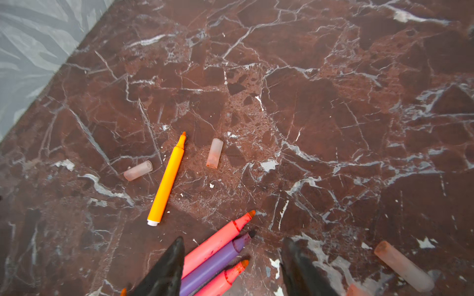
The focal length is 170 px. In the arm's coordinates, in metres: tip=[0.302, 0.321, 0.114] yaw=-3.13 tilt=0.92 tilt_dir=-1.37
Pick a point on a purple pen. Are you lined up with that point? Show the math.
Purple pen: pixel (218, 258)
Where the gripper would land if lowered straight down: (250, 237)
Offset right in the picture ~ -0.035 m
Offset up in the picture ~ -0.019 m
Picture right, in the arm's axes = (cos(yaw), sin(yaw)) = (cos(-3.13), sin(-3.13)) = (-1.000, -0.012)
Picture up, in the arm's axes = (-sin(yaw), cos(yaw)) = (0.012, -1.000)
Move = offset right * picture right + offset up * picture up = -0.035 * (-1.000, -0.012) + (-0.019) * (0.012, -1.000) = (0.035, 0.019) m
Goal = tip + move = (0.302, 0.321) + (0.035, 0.019) = (0.337, 0.340) m
Distance to move = sqrt(0.035**2 + 0.019**2) = 0.040 m
Lined up (within 0.02 m)? 0.040 >= 0.02, so no
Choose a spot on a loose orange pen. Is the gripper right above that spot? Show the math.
Loose orange pen: pixel (168, 185)
Where the gripper would land if lowered straight down: (250, 237)
Offset right in the picture ~ -0.105 m
Offset up in the picture ~ 0.058 m
Picture right, in the arm's axes = (cos(yaw), sin(yaw)) = (cos(-3.13), sin(-3.13)) = (-1.000, -0.012)
Picture up, in the arm's axes = (-sin(yaw), cos(yaw)) = (0.012, -1.000)
Move = offset right * picture right + offset up * picture up = -0.105 * (-1.000, -0.012) + 0.058 * (0.012, -1.000) = (0.106, -0.057) m
Goal = tip + move = (0.302, 0.321) + (0.106, -0.057) = (0.408, 0.264) m
Distance to move = sqrt(0.106**2 + (-0.057)**2) = 0.120 m
Lined up (within 0.02 m)? 0.120 >= 0.02, so no
